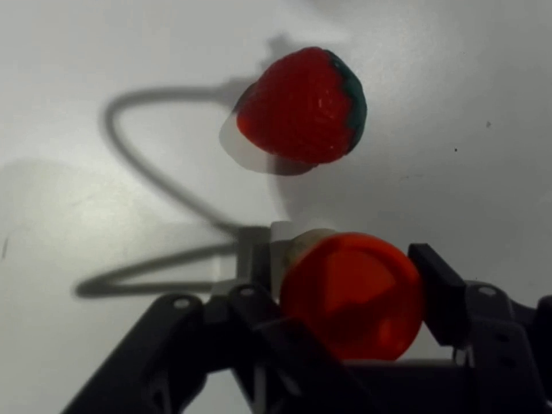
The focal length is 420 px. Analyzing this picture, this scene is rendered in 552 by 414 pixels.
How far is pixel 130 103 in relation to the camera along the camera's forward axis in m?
0.183

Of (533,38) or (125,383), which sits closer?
(125,383)

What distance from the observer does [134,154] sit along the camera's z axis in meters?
0.185

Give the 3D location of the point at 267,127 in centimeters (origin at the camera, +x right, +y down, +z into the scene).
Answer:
(-0.3, -2.9, 15.5)

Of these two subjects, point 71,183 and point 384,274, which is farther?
point 71,183

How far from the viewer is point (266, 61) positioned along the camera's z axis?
0.611 feet

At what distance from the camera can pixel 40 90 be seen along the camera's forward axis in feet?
0.585

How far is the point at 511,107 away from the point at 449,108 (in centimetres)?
3.0

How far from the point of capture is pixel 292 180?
0.194m

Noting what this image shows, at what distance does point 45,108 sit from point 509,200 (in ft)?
0.709

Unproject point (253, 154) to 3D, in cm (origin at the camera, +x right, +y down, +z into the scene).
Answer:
(-1.0, -2.4, 19.0)

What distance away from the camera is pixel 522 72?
19.8cm

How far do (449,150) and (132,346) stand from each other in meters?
0.164

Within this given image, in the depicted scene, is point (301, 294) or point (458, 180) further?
point (458, 180)

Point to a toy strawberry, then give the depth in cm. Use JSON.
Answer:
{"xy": [305, 110], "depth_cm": 14.8}

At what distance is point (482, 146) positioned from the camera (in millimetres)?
201

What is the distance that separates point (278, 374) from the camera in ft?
0.290

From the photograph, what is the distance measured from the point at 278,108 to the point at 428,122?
83 mm
